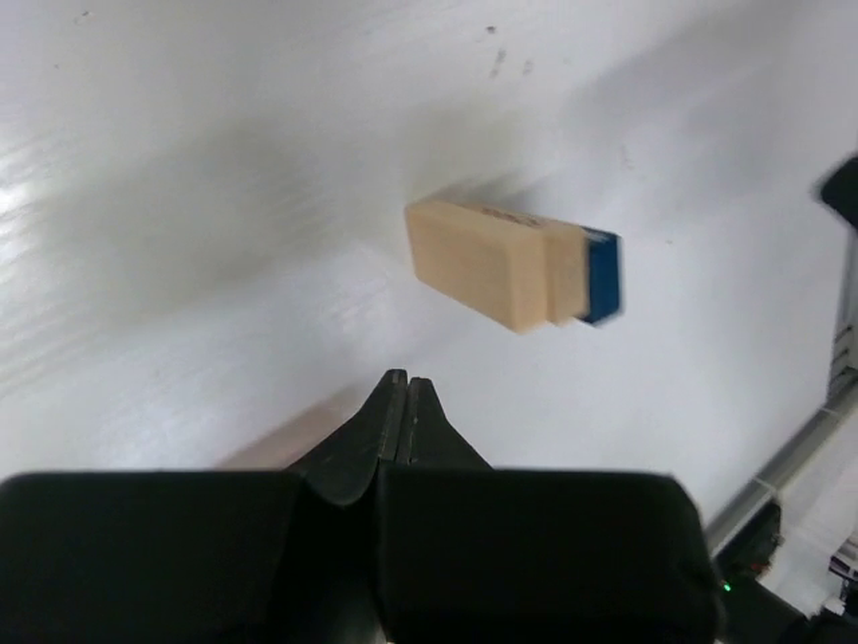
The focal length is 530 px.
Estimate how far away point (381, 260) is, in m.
0.19
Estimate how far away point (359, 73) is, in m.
0.17
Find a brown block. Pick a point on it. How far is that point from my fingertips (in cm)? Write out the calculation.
Where the fingertips would meet: at (407, 386), depth ~ 14.9 cm
Brown block: at (484, 260), depth ~ 16.3 cm
Forward = object depth - fingertip depth = 16.3 - 14.9 = 1.4 cm
Right of the fingertips ~ 2.3 cm
Down from the fingertips ~ -3.7 cm
Total distance = sqrt(forward**2 + right**2 + down**2) = sqrt(1.4**2 + 2.3**2 + (-3.7)**2) = 4.6 cm
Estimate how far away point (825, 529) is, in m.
0.61
